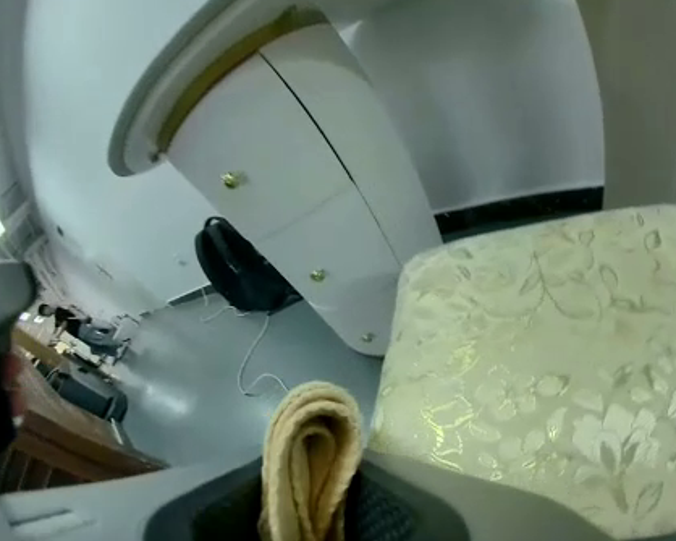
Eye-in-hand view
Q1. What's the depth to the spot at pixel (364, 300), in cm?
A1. ~50.6 centimetres

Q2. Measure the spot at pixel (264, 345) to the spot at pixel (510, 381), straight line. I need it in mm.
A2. ~1081 millimetres

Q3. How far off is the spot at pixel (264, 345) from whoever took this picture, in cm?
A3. ~106.4 centimetres

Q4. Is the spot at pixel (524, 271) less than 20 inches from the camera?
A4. Yes

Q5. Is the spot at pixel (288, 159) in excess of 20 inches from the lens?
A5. No

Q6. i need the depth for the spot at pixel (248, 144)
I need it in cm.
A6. ~31.8 centimetres

